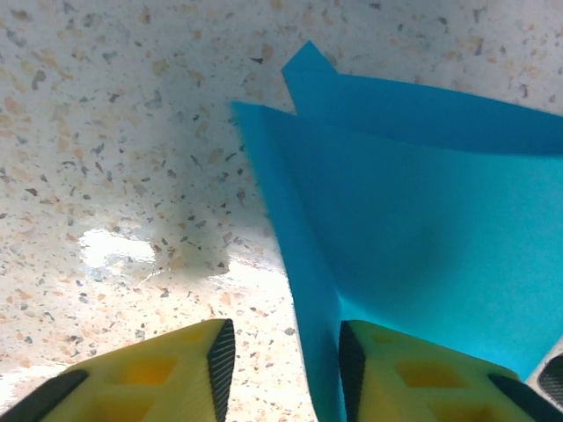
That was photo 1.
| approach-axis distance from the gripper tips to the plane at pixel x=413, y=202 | 27 mm. |
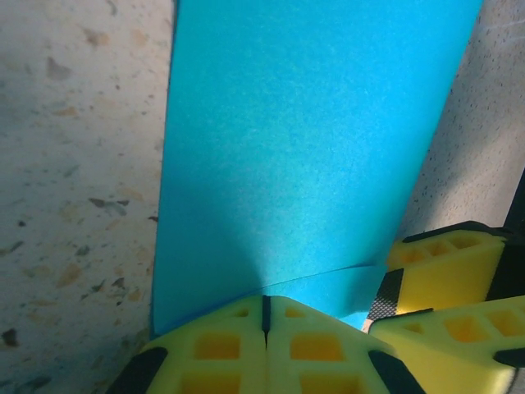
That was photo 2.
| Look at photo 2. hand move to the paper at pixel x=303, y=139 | Right: 9 mm / up: 48 mm / forward: 13 mm. |
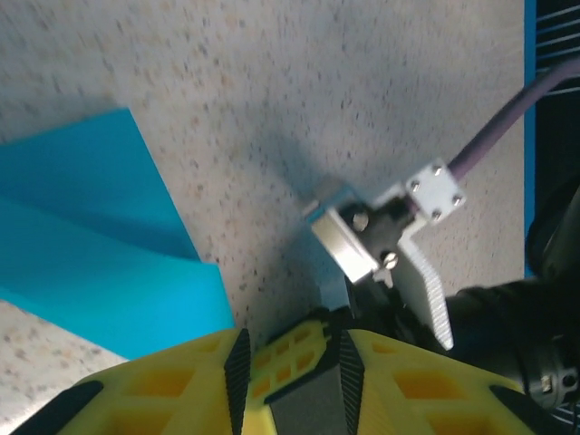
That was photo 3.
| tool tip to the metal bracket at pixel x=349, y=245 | 55 mm. |
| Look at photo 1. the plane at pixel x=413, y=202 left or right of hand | Right. |
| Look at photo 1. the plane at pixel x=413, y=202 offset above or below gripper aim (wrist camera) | Up: 28 mm. |
